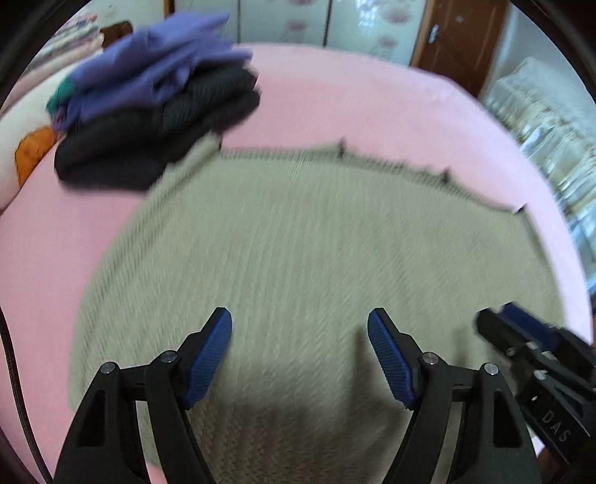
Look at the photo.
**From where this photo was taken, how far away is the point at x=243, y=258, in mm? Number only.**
162

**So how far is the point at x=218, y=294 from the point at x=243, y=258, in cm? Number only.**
3.2

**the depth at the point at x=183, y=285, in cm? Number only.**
14.7

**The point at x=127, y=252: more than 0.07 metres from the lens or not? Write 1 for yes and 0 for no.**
1

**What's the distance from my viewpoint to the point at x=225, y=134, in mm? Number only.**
274

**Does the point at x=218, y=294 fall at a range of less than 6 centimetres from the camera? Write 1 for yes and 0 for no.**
0

